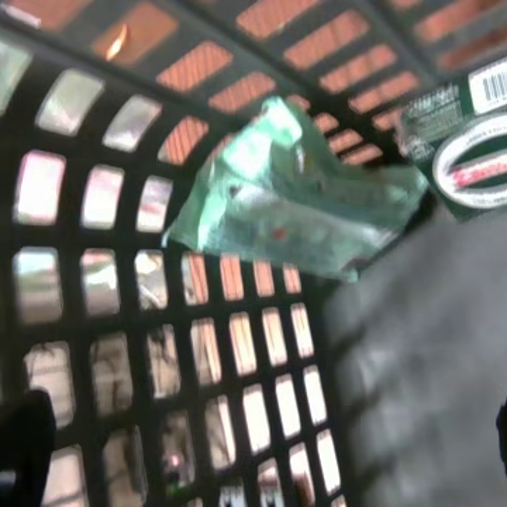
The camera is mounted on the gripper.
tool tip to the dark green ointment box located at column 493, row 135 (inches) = 5
